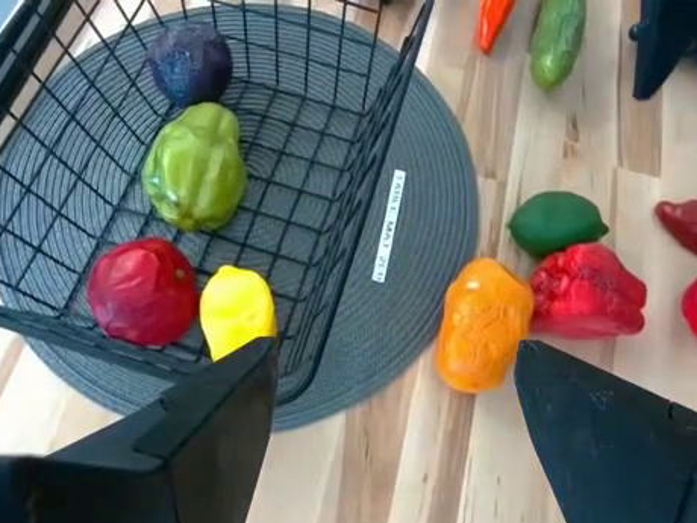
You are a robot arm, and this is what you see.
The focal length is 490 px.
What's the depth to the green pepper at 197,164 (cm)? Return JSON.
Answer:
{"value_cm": 31.7}
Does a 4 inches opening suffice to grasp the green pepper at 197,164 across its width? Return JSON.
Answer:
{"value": true}
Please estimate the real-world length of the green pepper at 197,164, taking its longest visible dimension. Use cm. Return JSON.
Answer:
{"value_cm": 9.1}
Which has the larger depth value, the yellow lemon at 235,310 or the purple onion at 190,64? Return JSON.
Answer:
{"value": "purple onion"}
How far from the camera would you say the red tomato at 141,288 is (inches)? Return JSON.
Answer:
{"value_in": 11.3}
